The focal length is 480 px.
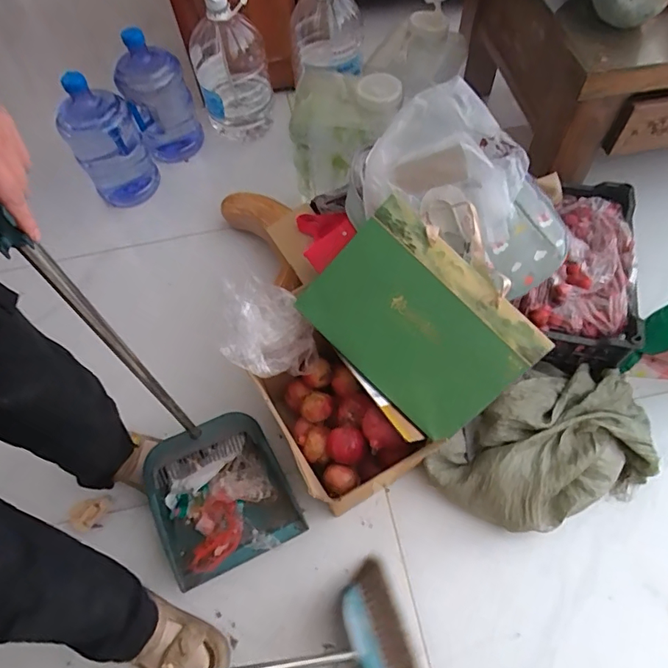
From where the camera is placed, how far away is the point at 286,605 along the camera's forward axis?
948 millimetres

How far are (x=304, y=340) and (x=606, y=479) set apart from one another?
2.137 feet

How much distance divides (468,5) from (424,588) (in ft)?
5.20

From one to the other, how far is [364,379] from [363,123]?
0.63m

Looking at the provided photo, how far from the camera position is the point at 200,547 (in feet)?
3.03

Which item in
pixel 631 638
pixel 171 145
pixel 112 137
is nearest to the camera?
pixel 631 638

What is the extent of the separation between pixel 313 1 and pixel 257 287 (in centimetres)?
96.7

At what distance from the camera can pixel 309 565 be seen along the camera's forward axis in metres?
0.97

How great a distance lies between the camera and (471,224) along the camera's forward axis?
0.85 metres

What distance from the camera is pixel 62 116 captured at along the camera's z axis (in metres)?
1.20

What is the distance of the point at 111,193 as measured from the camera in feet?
4.65

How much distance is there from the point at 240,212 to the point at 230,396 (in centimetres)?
50.1

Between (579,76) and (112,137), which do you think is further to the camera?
(112,137)

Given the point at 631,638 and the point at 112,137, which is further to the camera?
the point at 112,137

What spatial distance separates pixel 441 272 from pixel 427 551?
57.6 cm

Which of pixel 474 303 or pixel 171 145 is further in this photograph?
pixel 171 145

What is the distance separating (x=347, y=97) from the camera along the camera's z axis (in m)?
1.14

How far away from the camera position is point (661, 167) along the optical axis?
162.3 centimetres

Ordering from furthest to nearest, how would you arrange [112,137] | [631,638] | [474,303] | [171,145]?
[171,145]
[112,137]
[631,638]
[474,303]

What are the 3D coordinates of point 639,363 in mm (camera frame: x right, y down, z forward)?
(723, 70, 1125)

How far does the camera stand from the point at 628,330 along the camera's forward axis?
3.121 ft

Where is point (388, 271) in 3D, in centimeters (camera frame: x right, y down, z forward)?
(10.1, -11.6, 88.0)

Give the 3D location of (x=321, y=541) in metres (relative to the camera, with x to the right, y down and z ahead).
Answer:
(-0.027, 0.432, 0.991)
